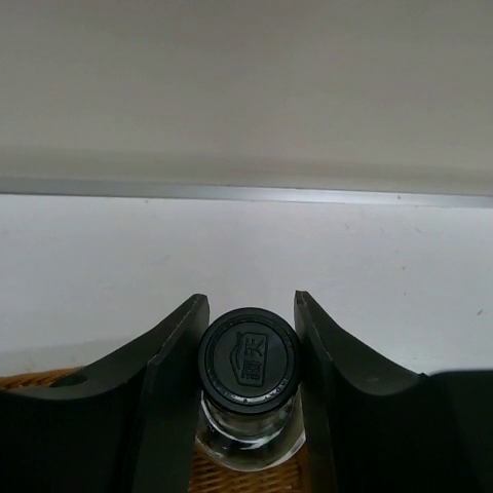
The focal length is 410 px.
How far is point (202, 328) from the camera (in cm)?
13.1
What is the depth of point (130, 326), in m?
0.44
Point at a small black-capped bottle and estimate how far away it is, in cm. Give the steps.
Position in the image: (250, 428)
Endpoints: (203, 389), (297, 389)
Size in the image = 297 - 203 = 94 px
Physical size ≈ 2.5 cm
Distance from the camera = focal length · physical size / size in the image = 410 · 2.5 / 94 = 10.9 cm
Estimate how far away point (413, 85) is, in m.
0.37
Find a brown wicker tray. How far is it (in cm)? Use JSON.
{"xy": [289, 478], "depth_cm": 37.3}
